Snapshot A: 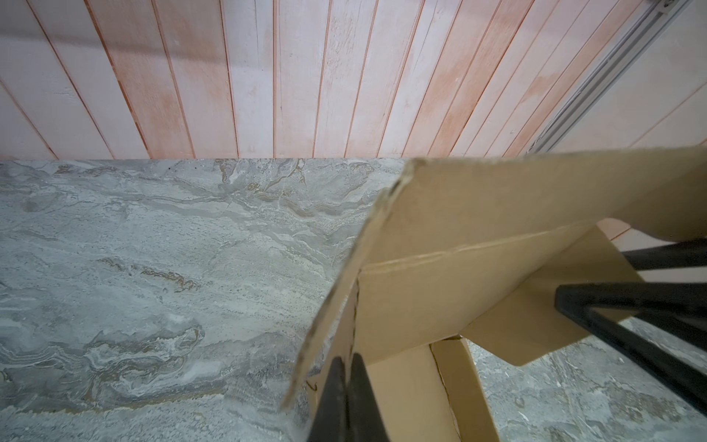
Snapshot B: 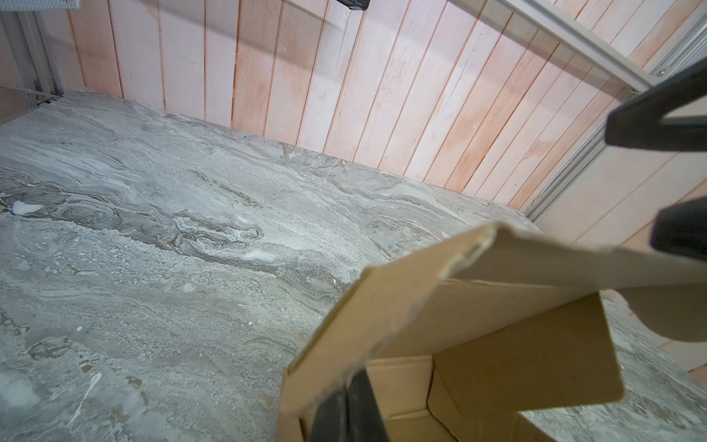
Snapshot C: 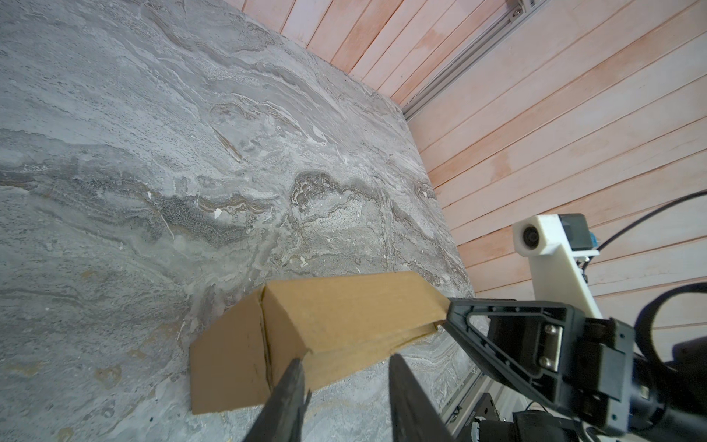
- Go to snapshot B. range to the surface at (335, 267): 33.7 centimeters
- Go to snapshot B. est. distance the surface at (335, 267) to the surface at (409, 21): 46.1 centimeters
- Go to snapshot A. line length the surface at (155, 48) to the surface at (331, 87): 24.5 centimeters
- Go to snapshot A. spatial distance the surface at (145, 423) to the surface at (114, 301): 13.0 centimeters
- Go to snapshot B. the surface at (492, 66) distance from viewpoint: 54.6 centimeters
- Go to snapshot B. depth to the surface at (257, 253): 30.8 centimeters
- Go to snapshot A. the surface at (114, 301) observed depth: 28.0 centimeters
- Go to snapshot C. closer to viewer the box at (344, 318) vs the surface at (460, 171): the box at (344, 318)
